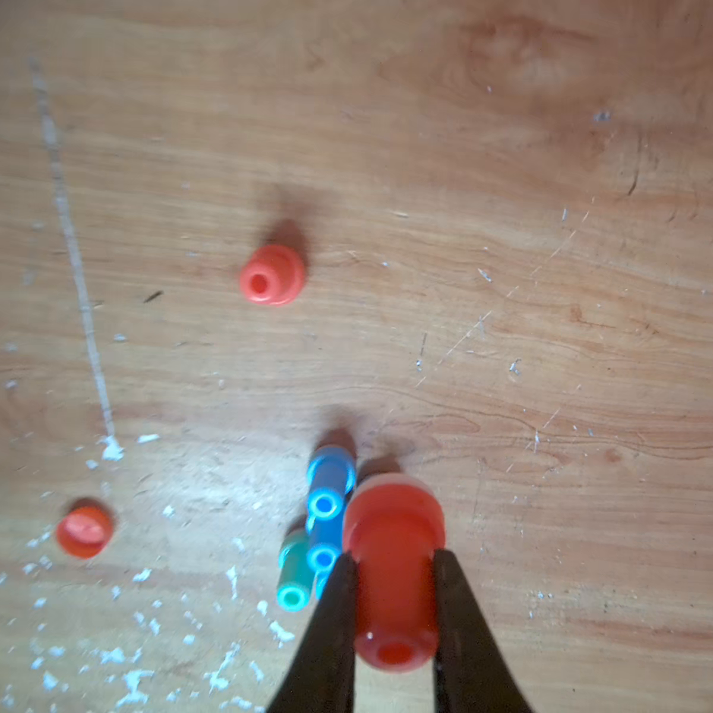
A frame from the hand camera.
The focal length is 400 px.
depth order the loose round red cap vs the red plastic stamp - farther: the loose round red cap
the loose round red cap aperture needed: 1.2 inches
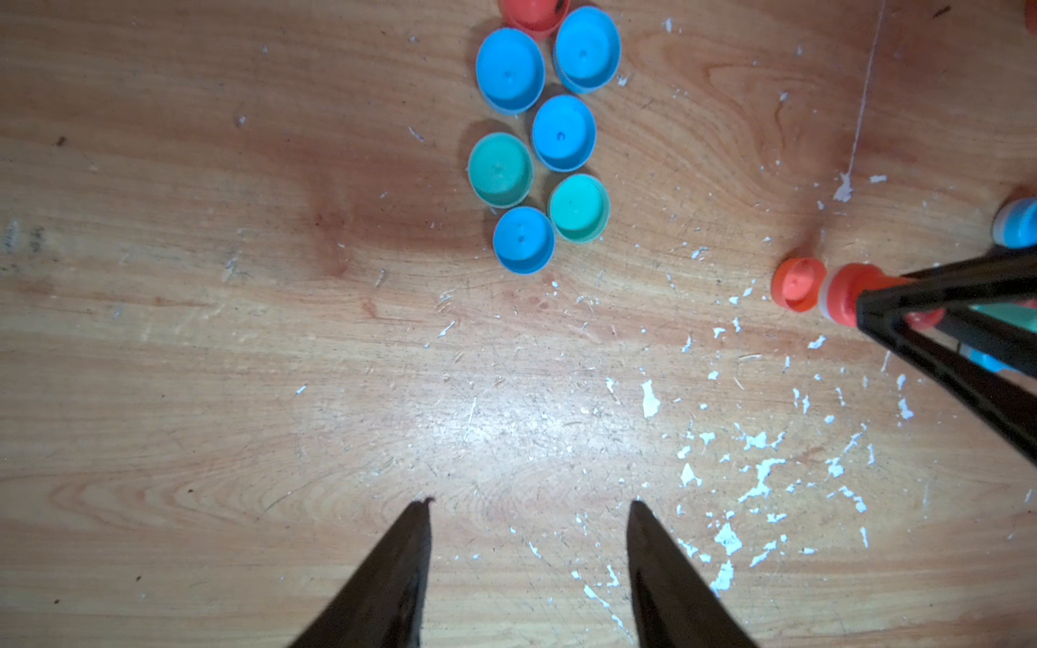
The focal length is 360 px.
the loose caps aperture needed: 1.1 inches
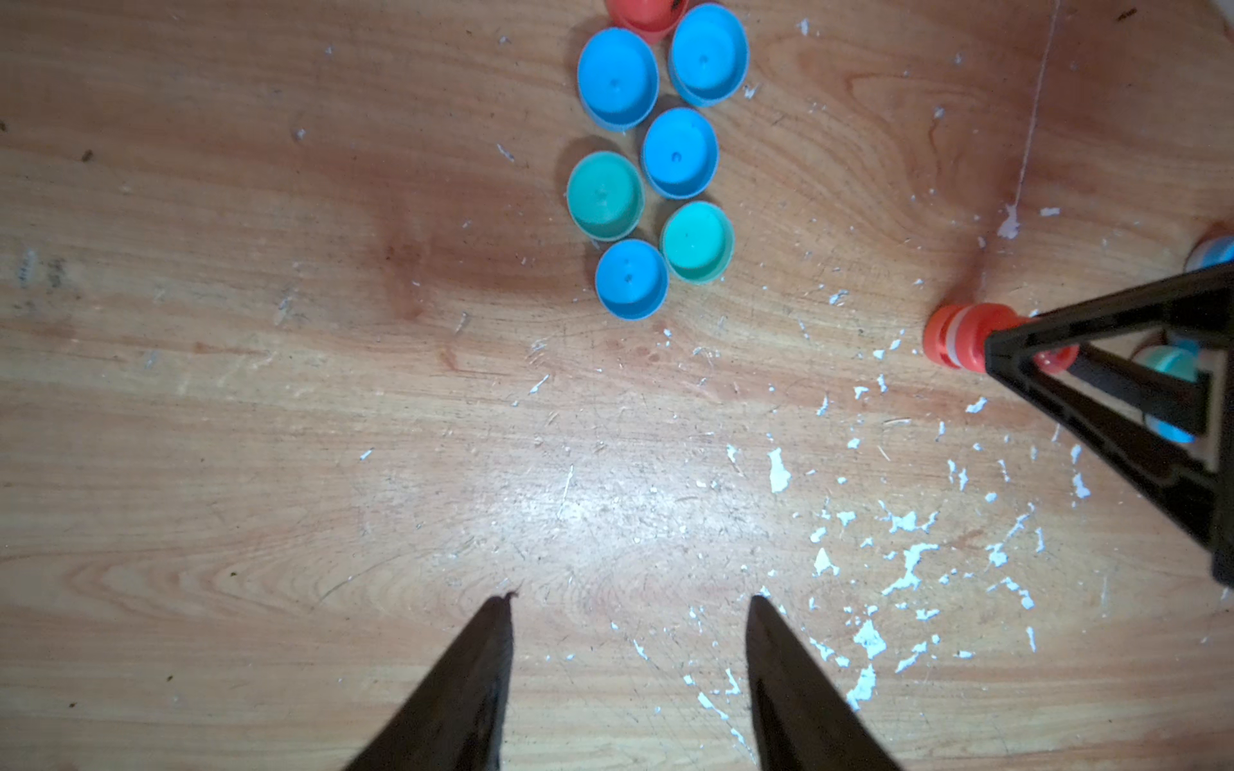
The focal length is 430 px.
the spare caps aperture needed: 1.1 inches
